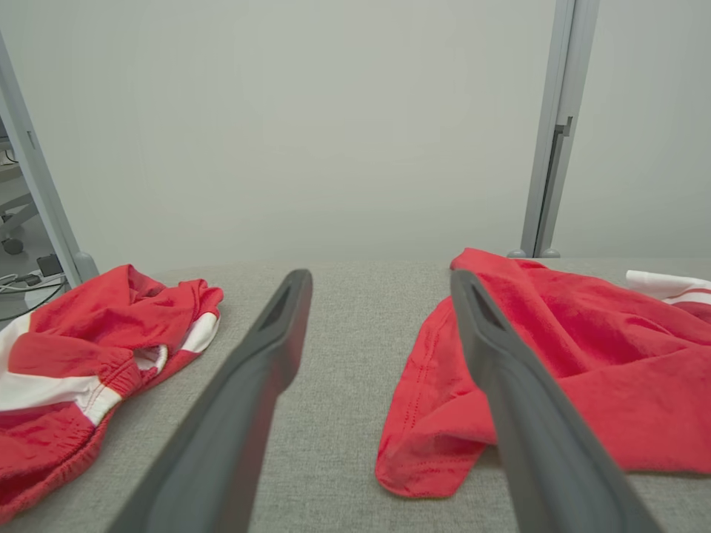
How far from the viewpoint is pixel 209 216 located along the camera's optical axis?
2.554 ft

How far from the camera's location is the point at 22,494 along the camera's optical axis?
0.650 feet

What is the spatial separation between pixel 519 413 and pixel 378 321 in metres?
0.273

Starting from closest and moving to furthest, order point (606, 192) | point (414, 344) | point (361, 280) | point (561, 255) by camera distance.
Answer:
point (414, 344) < point (361, 280) < point (606, 192) < point (561, 255)

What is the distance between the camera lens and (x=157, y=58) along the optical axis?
645 millimetres

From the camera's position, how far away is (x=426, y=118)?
63.2 centimetres

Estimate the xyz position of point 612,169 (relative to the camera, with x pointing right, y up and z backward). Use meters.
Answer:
(0.482, 0.181, -0.628)

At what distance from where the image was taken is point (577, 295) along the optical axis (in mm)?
295

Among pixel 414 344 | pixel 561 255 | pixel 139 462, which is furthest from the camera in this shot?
pixel 561 255

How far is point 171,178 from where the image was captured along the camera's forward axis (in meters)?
0.750

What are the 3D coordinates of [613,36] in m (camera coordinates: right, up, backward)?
(0.420, 0.377, -0.532)

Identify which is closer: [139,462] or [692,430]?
[692,430]

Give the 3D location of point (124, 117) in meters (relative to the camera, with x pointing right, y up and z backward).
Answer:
(-0.434, 0.281, -0.704)

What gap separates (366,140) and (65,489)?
0.602m

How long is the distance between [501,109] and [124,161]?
725 mm

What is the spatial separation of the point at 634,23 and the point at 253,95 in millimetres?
651

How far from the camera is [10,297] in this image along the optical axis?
1.218m

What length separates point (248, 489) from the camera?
65mm

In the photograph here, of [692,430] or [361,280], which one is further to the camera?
[361,280]

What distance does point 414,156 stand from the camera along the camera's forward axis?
0.666m

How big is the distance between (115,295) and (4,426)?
0.124 m

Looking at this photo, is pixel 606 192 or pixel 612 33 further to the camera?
pixel 606 192

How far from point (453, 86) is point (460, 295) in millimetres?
613
